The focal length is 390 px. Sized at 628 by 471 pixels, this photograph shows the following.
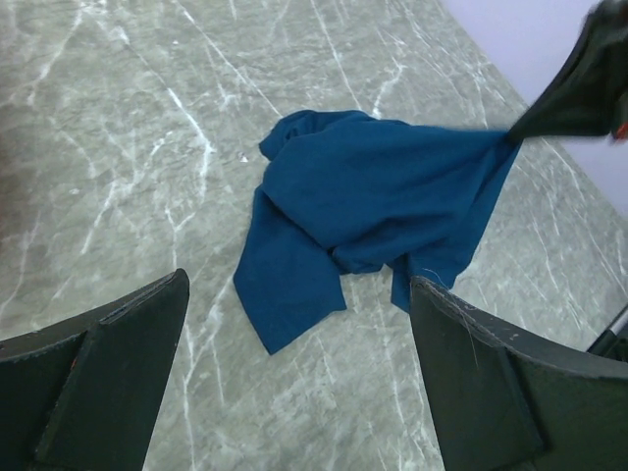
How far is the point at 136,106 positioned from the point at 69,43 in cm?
11.1

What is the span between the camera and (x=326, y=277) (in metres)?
0.388

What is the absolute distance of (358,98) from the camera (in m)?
0.571

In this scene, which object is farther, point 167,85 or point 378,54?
point 378,54

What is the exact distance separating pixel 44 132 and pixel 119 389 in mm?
386

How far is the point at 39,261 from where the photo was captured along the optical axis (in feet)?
1.080

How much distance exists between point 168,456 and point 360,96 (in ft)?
1.668

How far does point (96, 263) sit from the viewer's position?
34.4cm

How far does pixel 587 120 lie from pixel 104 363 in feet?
1.346

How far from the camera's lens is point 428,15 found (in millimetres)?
762

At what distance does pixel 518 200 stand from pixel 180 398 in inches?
21.63

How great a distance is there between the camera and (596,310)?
1.793ft

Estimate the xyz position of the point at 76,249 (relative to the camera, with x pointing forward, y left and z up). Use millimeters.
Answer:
(344, 214, -11)

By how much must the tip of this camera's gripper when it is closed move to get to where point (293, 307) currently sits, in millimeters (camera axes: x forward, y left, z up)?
(228, 12, -51)

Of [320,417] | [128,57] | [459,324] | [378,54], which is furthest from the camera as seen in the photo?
[378,54]

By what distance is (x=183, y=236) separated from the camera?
1.258ft

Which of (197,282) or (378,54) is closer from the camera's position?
(197,282)

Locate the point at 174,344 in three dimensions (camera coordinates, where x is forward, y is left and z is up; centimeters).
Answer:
(13.6, 4.9, -3.8)

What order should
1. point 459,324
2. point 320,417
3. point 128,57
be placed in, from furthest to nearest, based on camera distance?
1. point 128,57
2. point 320,417
3. point 459,324

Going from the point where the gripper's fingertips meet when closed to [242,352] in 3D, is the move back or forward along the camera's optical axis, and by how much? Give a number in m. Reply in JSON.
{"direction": "forward", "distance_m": 0.205}

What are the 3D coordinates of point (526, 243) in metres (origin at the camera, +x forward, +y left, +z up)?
(0.557, -0.312, -0.008)

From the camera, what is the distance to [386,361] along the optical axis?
0.399 meters

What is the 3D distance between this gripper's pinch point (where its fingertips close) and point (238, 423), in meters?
0.234

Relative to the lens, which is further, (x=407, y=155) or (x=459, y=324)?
(x=407, y=155)

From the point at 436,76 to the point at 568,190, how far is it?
30.4cm

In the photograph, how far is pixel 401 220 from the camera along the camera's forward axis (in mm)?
387

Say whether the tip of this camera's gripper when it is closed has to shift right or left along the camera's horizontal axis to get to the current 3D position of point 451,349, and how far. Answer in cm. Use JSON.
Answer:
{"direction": "right", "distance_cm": 4.4}
